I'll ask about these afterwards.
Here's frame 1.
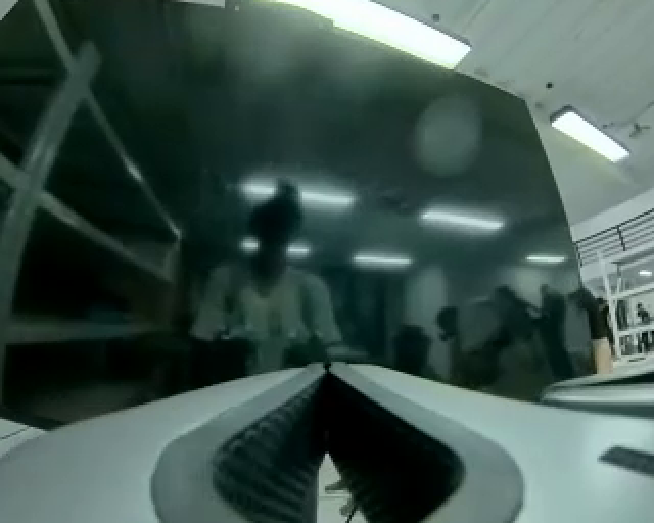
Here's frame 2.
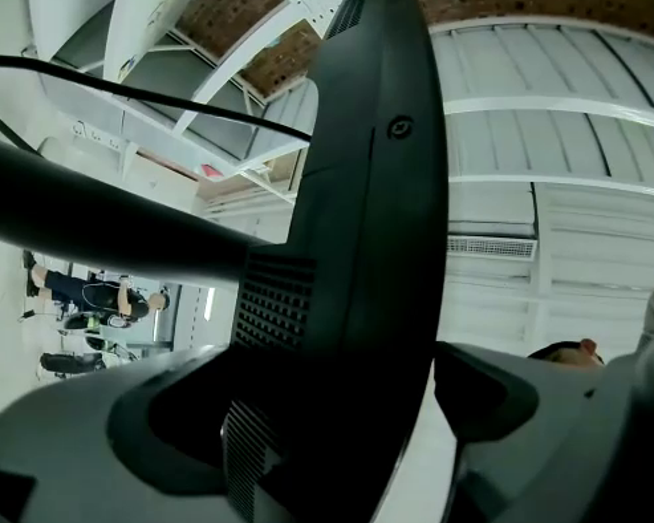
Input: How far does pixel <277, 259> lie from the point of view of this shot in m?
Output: 0.11
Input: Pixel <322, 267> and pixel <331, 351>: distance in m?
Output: 0.04
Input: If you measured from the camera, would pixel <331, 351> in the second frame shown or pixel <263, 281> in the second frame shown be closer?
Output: pixel <331, 351> in the second frame shown
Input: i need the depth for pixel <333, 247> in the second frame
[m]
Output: 0.10
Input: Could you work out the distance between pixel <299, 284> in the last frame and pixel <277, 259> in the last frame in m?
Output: 0.02
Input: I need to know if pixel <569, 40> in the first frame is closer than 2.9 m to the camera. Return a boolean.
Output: true
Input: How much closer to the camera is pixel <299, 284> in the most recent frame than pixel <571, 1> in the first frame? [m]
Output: 0.96
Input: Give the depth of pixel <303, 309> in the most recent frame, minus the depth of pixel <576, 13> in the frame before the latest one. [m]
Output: -1.02
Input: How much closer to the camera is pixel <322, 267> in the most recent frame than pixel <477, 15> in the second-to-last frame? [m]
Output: 1.14
